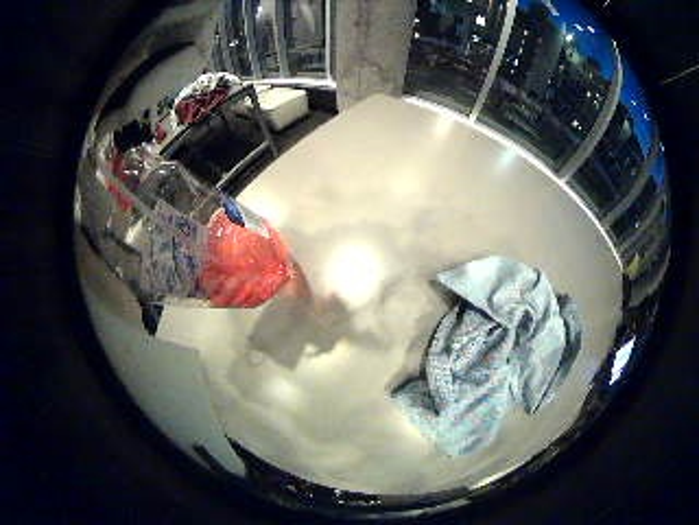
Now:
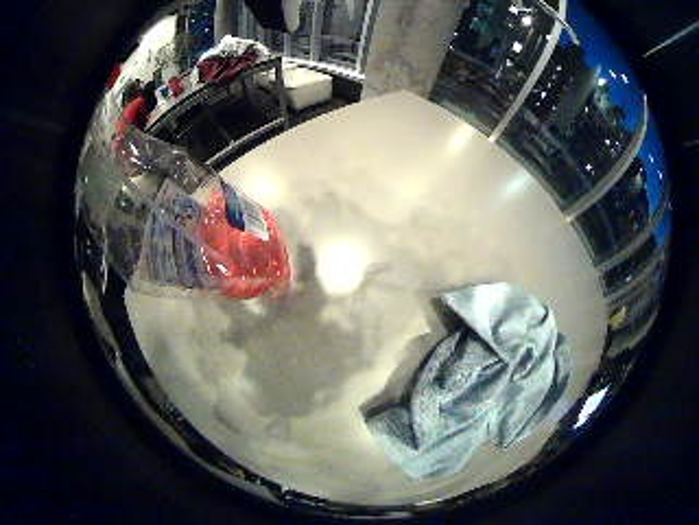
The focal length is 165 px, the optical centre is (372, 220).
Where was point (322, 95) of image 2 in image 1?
[300, 111]
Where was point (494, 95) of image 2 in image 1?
[468, 72]
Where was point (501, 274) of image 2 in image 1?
[500, 246]
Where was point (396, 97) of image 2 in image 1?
[373, 101]
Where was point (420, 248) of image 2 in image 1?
[413, 237]
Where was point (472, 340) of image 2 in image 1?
[471, 311]
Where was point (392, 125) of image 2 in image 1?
[370, 130]
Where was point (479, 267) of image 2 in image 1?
[473, 244]
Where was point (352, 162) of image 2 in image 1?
[339, 174]
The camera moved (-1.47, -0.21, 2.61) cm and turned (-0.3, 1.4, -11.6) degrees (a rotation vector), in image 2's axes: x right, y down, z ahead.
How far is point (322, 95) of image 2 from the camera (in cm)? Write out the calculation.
Same point in image 1: (300, 111)
Lens distortion: too large to triangulate
Depth ≈ 134.6 cm
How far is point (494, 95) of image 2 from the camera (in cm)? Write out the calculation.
Same point in image 1: (468, 72)
Lens distortion: too large to triangulate
Depth ≈ 106.5 cm
